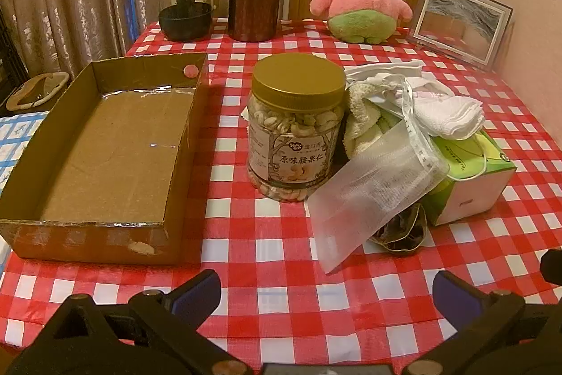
Left or right: which way does the gold-lidded jar seen at (x=297, y=99) travel to reach the cardboard box seen at (x=98, y=184) in this shot?
left
To get the gold-lidded jar seen at (x=297, y=99) to the cardboard box seen at (x=98, y=184), which way does it have to go in the frame: down or up?
down
Does the gold-lidded jar seen at (x=297, y=99) have a width smaller than 5 cm?
no
